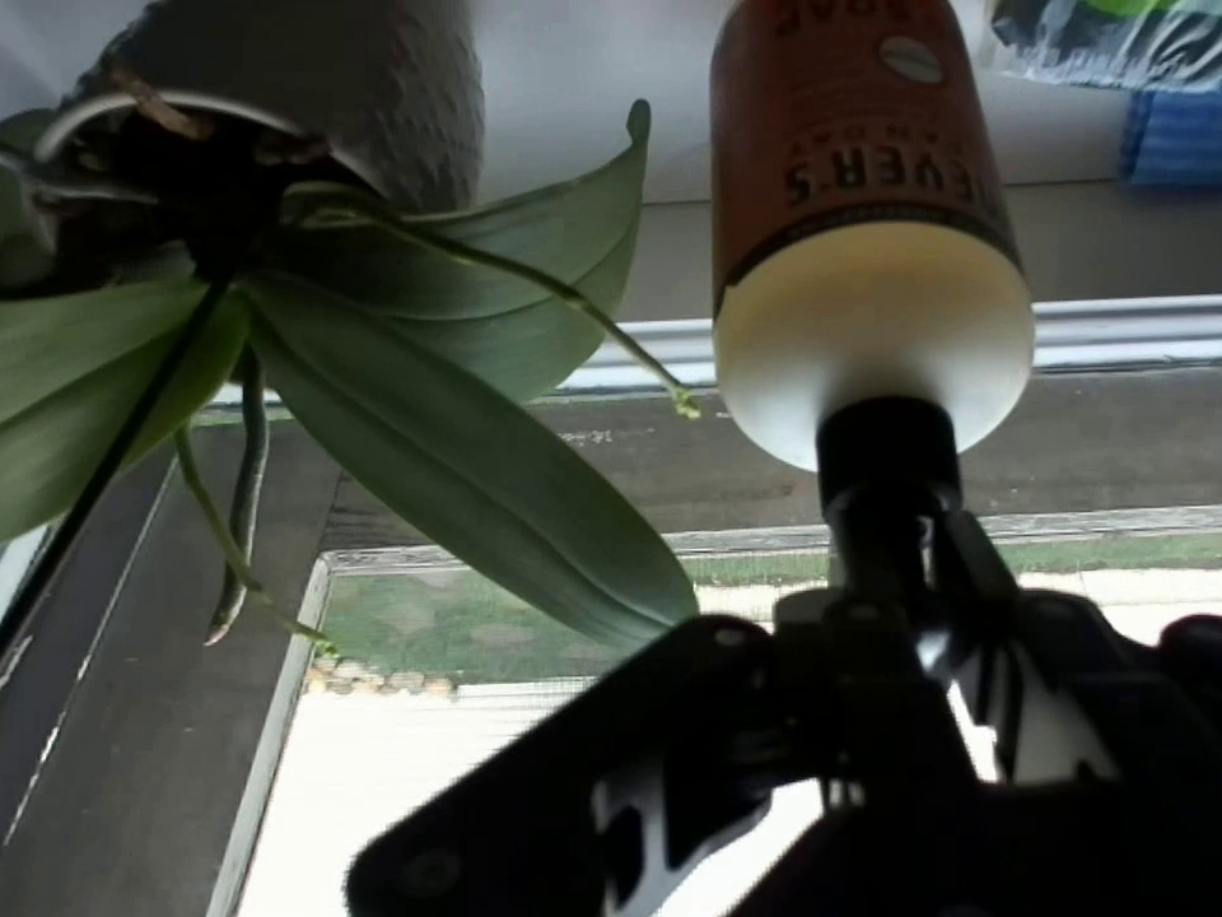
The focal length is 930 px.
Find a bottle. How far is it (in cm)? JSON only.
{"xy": [870, 288], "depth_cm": 15.9}
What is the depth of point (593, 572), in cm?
17.3
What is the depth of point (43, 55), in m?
0.275
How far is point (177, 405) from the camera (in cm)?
17.0
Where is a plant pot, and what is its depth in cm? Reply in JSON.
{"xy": [350, 71], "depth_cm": 19.5}
